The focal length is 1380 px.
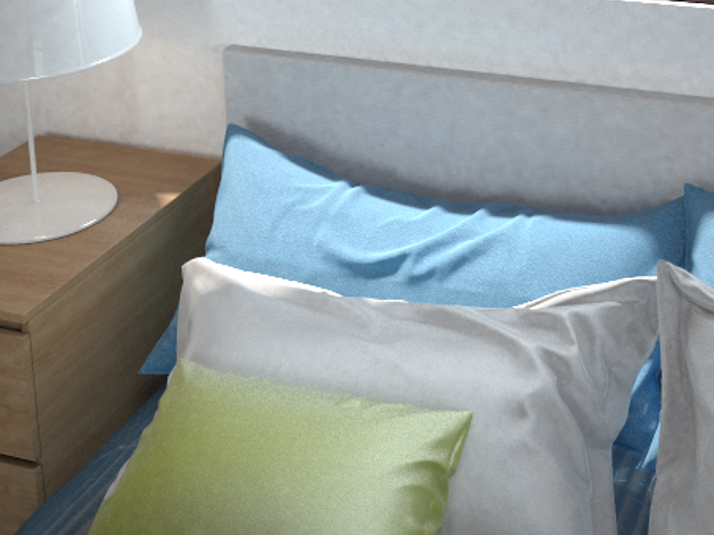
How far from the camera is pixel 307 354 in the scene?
7.03ft

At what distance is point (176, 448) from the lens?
203 centimetres

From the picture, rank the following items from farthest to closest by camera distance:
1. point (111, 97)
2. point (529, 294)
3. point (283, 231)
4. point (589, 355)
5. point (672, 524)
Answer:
point (111, 97) → point (283, 231) → point (529, 294) → point (589, 355) → point (672, 524)

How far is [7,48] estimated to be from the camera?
7.42 ft

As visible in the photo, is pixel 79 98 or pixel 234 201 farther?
pixel 79 98

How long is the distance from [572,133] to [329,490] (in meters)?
0.79

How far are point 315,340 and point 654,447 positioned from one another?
0.53 meters

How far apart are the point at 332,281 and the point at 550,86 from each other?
493mm

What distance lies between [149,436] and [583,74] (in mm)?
915

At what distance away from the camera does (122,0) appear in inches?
93.6

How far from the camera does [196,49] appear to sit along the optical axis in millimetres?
2697

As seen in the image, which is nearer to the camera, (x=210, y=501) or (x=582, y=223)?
(x=210, y=501)

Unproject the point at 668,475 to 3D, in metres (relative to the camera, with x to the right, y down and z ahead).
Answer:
(0.43, 0.28, 2.00)

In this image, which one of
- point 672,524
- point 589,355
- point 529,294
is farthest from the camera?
point 529,294

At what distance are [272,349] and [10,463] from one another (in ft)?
1.69

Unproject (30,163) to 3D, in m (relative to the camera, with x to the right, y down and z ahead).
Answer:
(-0.58, -0.19, 2.56)

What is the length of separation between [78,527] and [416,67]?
92 cm

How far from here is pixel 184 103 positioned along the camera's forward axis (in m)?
2.76

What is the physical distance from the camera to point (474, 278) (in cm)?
229

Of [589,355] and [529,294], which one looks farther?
[529,294]

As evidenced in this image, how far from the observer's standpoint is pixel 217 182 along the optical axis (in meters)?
2.74

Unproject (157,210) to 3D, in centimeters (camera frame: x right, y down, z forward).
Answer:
(-35, -11, 257)

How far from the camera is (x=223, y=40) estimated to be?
2661mm
